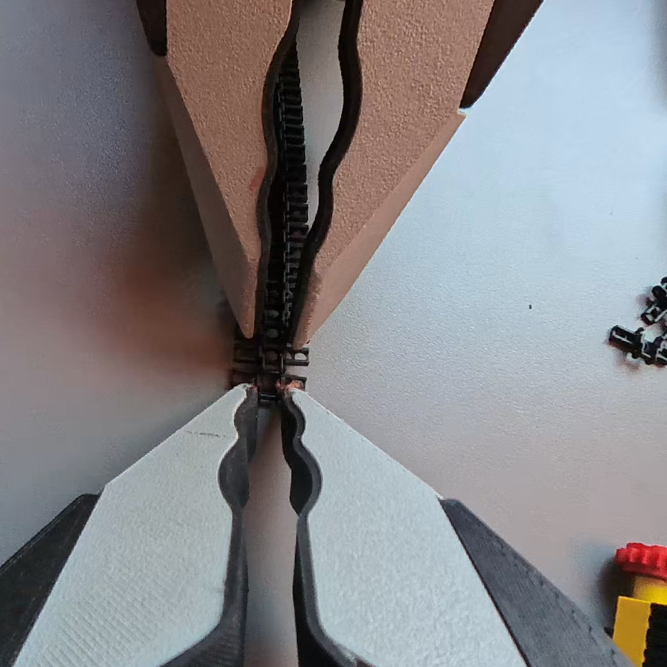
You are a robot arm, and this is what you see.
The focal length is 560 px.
Quick one: the surface at <244, 355> or the surface at <548, 90>, which is farther out from the camera? Answer: The surface at <548, 90>.
is the surface at <33, 610> behind the surface at <248, 19> depth-wise
Answer yes or no. Answer: No.
Compute the depth of the surface at <414, 630> in camera coordinates. Give it in centimetres. Round it. Answer: About 7 cm.
Say the depth of the surface at <333, 513>. Give it in centimetres. Round it. Answer: About 9 cm.
